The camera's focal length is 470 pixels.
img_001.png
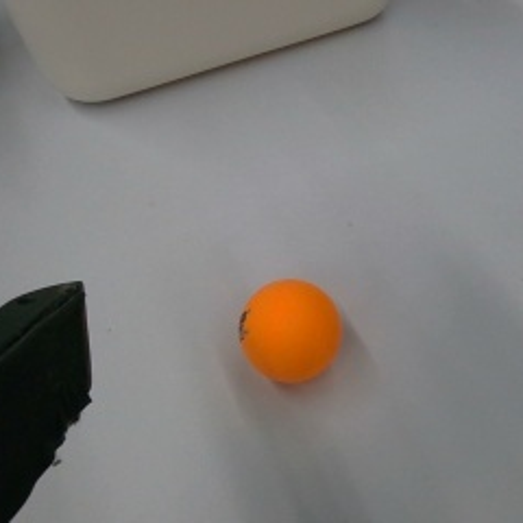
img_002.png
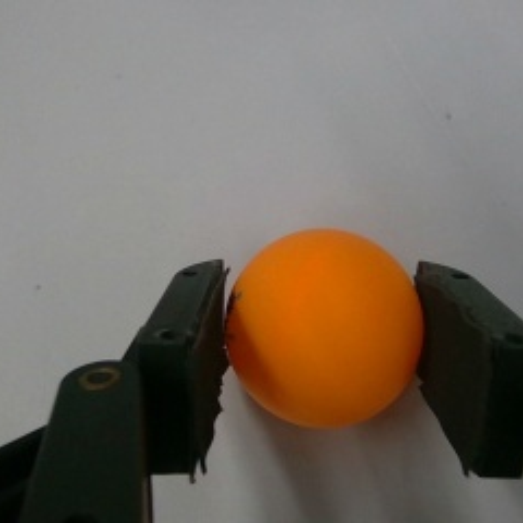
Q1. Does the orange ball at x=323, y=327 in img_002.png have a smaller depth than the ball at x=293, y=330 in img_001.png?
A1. yes

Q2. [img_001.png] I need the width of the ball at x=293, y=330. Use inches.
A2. around 1.5 in

